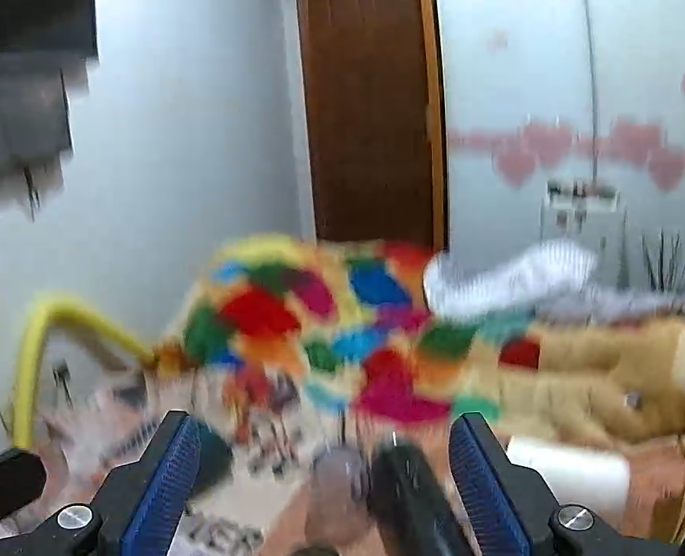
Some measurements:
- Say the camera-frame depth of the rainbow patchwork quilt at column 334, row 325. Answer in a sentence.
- The rainbow patchwork quilt at column 334, row 325 has a depth from the camera of 108.4 centimeters.
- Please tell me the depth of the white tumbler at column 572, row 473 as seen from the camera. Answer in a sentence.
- From the lens, the white tumbler at column 572, row 473 is about 39.0 centimeters away.
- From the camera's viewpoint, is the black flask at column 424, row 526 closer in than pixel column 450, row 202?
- yep
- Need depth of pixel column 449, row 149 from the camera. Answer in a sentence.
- The distance from the camera to pixel column 449, row 149 is 218.9 centimeters.
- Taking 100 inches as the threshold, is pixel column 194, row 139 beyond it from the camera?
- nope
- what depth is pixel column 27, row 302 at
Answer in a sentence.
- Along the camera's viewing axis, pixel column 27, row 302 is 128.1 centimeters out.
